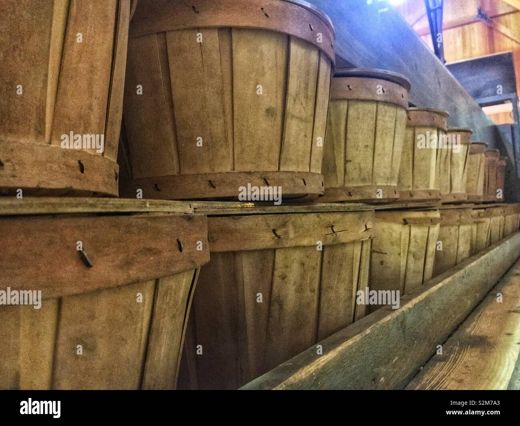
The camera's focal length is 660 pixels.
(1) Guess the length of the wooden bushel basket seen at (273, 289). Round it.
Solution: 0.42 metres.
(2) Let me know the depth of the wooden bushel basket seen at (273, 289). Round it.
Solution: 1.07 metres.
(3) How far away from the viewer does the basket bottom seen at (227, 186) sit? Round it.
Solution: 1.14 metres.
